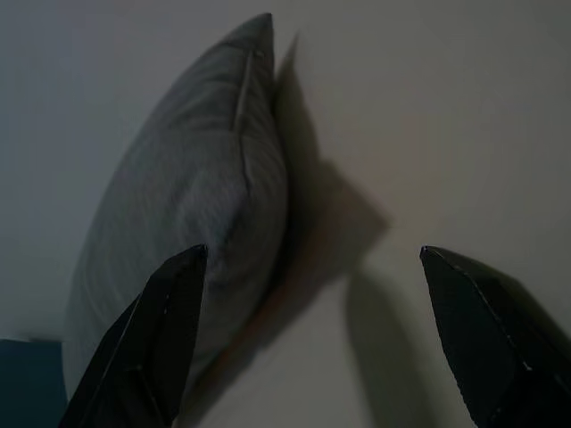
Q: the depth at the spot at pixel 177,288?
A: Looks like 8.7 cm.
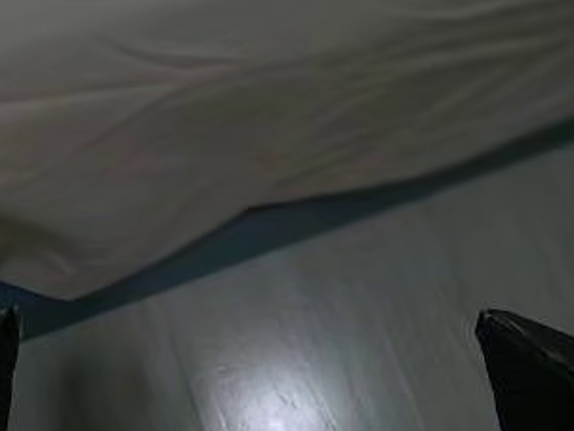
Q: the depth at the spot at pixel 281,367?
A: Looks like 68.8 cm.
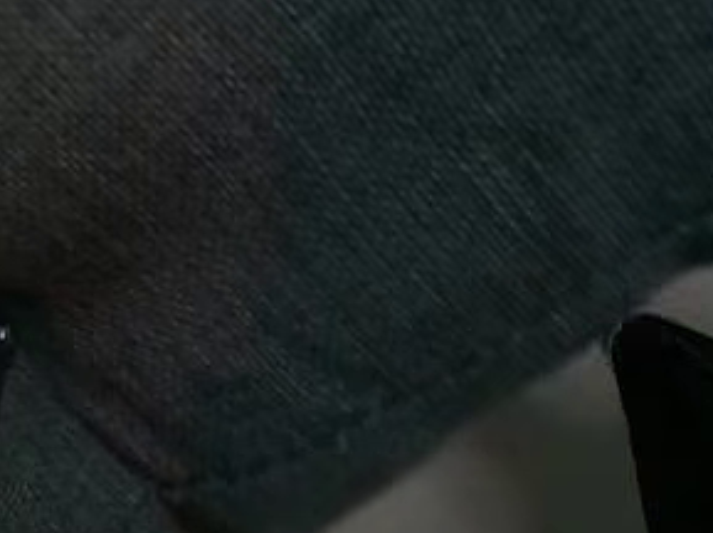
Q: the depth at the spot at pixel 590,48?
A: Looks like 8.4 cm.
